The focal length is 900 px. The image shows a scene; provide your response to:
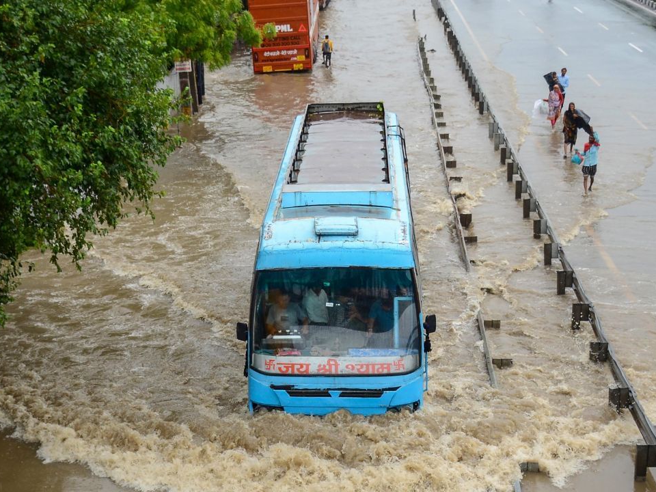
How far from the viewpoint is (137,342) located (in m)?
13.9

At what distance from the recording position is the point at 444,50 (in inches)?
1563

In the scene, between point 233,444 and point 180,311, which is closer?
point 233,444

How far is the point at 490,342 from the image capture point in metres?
13.2

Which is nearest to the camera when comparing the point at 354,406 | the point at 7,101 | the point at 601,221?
the point at 7,101

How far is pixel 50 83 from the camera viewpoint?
10.1 m

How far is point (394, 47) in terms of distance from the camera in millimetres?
40553

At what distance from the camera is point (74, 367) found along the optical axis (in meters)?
13.1

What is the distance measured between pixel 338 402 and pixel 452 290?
5.49 m

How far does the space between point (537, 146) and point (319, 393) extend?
52.5 ft

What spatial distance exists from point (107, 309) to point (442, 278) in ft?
18.8

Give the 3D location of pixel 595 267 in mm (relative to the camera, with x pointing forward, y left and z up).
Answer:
(15922, -4737, -381)

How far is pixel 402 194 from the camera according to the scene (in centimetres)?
1269

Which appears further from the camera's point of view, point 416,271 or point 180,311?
point 180,311

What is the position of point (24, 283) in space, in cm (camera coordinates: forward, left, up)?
(1629, 544, -68)

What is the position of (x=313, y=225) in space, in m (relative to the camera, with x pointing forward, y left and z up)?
(10.66, 0.16, 0.25)

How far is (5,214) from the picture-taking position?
9450 millimetres

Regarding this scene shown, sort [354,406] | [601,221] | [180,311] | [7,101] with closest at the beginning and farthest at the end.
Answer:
[7,101] → [354,406] → [180,311] → [601,221]

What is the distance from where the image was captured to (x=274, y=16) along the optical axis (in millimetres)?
34566

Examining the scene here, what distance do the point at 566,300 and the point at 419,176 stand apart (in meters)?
7.87

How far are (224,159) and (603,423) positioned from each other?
15604 mm

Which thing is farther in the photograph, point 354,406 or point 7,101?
point 354,406

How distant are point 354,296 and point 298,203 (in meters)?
1.99
